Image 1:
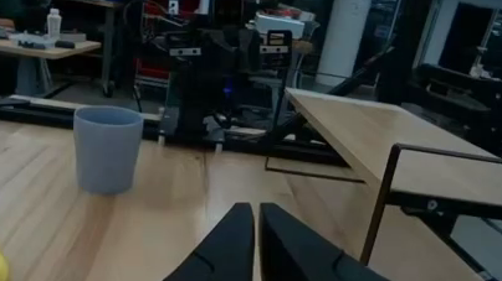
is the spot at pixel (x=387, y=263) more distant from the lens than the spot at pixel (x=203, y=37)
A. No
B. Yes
A. No
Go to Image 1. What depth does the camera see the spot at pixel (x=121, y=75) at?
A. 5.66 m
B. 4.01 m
B. 4.01 m
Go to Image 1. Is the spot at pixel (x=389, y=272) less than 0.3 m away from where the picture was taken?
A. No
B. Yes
A. No
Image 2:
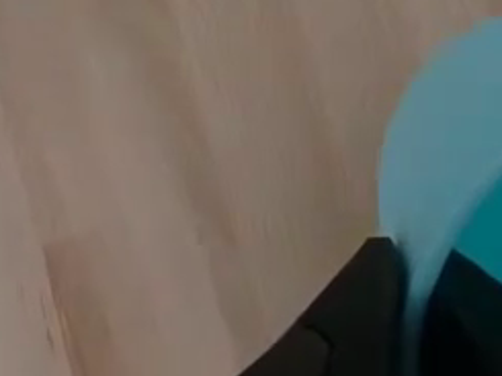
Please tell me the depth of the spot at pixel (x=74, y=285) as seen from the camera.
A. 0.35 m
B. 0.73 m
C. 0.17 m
A. 0.35 m
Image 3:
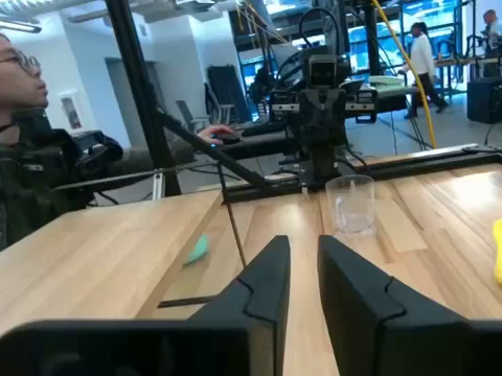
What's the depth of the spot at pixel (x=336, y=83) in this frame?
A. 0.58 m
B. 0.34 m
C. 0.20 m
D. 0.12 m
A. 0.58 m
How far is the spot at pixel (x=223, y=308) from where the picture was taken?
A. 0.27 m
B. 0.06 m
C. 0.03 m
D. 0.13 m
B. 0.06 m
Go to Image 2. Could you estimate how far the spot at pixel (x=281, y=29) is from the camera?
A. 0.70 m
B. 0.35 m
B. 0.35 m
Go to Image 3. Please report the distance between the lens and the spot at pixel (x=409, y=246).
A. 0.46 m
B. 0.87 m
A. 0.46 m
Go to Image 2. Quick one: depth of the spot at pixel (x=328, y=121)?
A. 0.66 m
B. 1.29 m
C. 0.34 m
C. 0.34 m
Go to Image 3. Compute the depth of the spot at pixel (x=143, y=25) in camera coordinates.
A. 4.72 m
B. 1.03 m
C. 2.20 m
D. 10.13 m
A. 4.72 m
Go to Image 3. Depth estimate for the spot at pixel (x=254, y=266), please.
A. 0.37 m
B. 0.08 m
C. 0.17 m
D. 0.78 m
B. 0.08 m
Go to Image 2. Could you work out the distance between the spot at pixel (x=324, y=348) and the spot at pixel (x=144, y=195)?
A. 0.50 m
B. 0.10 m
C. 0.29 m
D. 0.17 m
C. 0.29 m
